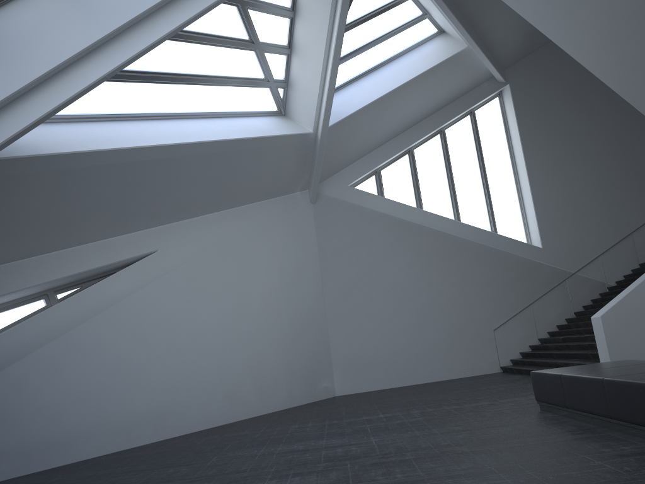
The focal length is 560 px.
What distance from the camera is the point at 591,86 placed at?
66.9 feet

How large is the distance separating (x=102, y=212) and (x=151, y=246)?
1.44 m

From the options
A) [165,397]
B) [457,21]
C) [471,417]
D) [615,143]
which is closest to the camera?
[471,417]

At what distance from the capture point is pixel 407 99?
55.3 ft

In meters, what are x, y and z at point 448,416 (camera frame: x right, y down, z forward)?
(1.99, 2.76, 8.87)

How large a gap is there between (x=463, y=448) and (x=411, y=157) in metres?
13.3

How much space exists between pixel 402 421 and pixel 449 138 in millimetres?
12350

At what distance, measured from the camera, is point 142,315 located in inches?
416

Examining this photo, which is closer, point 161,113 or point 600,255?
point 161,113

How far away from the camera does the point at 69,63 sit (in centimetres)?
780

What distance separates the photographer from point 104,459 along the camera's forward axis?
883 centimetres

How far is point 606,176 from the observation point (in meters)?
19.7

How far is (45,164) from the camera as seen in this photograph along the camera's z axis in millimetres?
8505

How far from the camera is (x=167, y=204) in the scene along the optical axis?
37.7ft

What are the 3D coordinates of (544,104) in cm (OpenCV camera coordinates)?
(781, -484, 1966)

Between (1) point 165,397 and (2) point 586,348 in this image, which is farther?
(2) point 586,348

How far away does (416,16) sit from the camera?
53.5ft

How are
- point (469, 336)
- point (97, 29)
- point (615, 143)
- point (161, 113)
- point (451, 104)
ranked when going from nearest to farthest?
point (97, 29) → point (161, 113) → point (469, 336) → point (451, 104) → point (615, 143)

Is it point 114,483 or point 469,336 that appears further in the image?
point 469,336

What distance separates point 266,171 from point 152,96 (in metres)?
3.74

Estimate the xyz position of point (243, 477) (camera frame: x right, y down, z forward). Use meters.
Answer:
(-0.86, 2.57, 6.09)

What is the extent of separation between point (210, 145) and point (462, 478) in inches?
338

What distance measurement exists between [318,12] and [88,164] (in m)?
6.47
